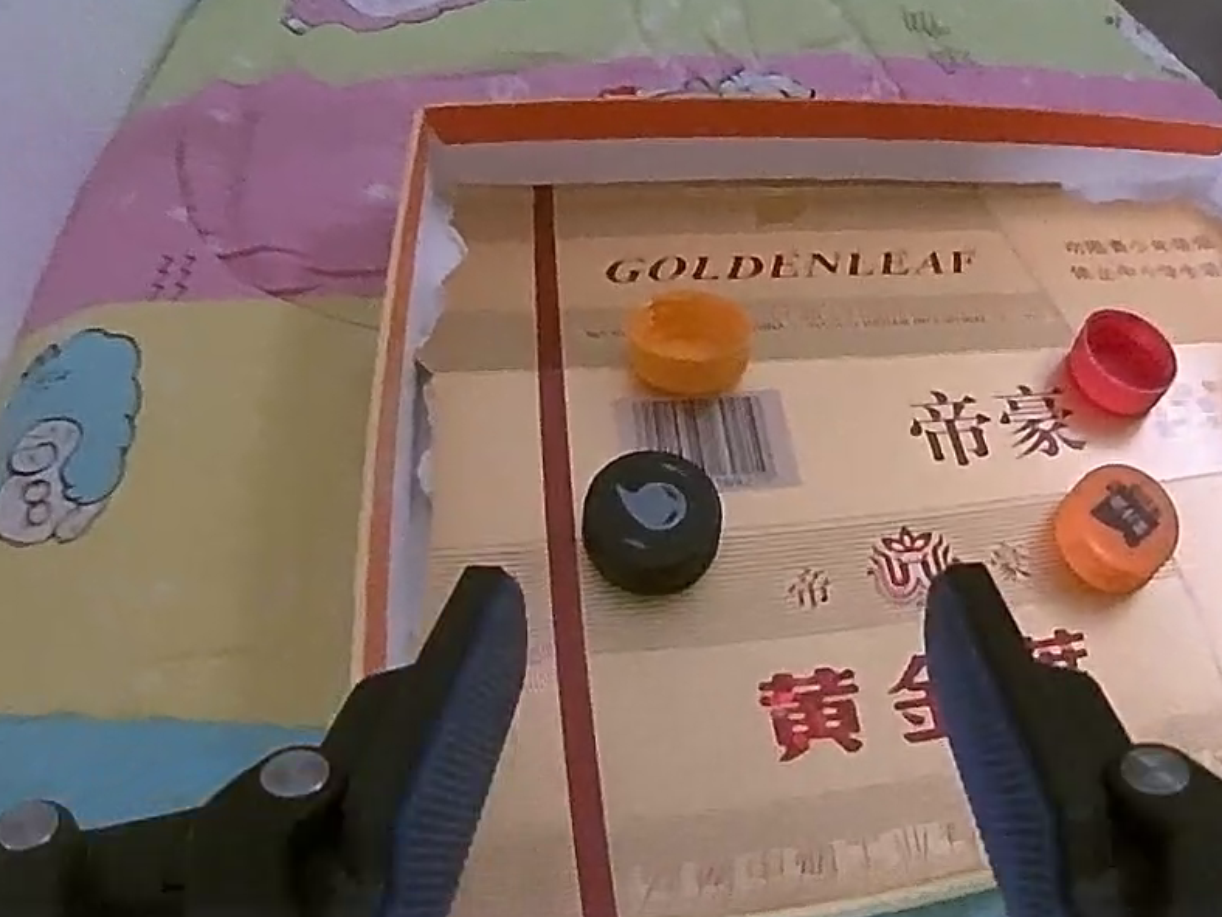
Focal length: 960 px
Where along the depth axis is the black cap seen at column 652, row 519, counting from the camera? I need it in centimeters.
The camera is 19.5 centimetres from the black cap seen at column 652, row 519.
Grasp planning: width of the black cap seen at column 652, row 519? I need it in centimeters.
The black cap seen at column 652, row 519: about 2.9 centimetres.
